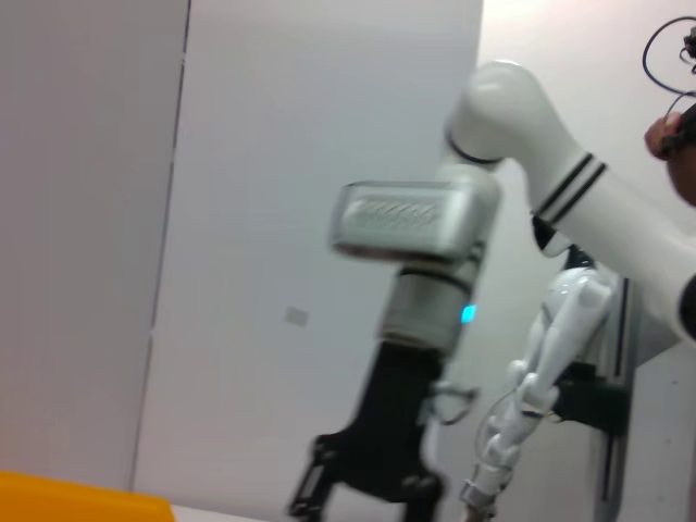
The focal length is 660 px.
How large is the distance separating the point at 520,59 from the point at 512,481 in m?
1.515

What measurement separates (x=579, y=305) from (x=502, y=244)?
594 millimetres

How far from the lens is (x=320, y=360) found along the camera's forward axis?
2.881 feet

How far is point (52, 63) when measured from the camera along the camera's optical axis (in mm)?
663

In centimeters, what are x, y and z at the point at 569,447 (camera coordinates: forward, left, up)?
(241.5, -82.6, -66.5)

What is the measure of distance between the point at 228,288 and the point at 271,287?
2.30 inches

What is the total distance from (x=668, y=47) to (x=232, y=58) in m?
1.934

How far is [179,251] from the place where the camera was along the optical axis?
905 mm

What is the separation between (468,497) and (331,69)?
154.4 centimetres

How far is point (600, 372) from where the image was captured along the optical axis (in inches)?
79.30

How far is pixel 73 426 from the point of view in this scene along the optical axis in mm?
775

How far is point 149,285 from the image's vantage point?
886mm

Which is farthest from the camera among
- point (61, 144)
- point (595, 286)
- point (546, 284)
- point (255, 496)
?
point (546, 284)

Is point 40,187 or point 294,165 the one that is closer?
point 40,187

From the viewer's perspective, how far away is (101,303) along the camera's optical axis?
772 mm

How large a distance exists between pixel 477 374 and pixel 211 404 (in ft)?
5.438

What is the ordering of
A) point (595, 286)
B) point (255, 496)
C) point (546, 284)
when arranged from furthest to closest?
point (546, 284) → point (595, 286) → point (255, 496)

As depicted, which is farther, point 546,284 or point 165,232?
point 546,284

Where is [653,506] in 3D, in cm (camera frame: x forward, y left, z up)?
(188.6, -88.0, -68.5)

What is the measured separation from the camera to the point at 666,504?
1.879 meters

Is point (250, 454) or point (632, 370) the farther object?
point (632, 370)

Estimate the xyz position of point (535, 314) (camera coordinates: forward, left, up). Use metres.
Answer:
(2.373, -0.695, -0.183)

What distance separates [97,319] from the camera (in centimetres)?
77.2
